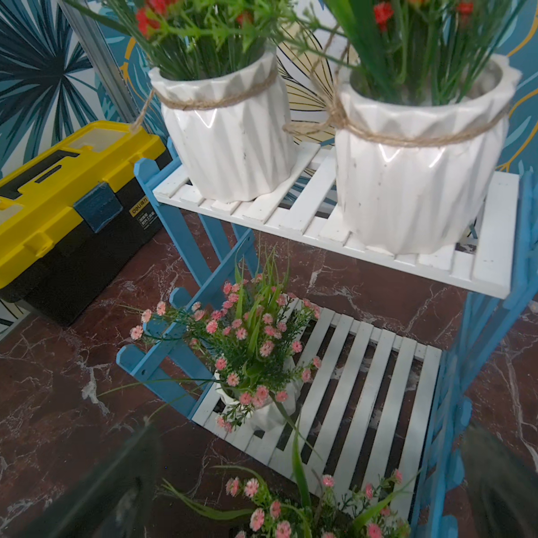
The gap from the gripper tips to the white pot at [410, 193] is around 0.113 m.
For alignment with the pink plant at [257, 518], the direction of travel is left.
Depth-wise, along the approach, the pink plant at [257, 518] lies in front of the fingers by 0.075 m.
